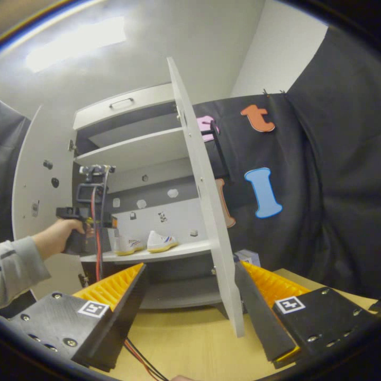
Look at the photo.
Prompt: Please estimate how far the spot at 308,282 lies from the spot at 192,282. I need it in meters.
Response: ~0.526 meters

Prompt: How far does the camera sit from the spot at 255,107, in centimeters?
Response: It's about 104.1 centimeters away.

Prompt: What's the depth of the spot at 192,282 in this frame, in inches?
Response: It's about 23.5 inches away.

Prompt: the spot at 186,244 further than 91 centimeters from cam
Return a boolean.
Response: false

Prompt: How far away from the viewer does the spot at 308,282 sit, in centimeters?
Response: The depth is 50.8 centimeters.

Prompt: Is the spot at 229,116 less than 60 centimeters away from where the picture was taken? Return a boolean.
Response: false

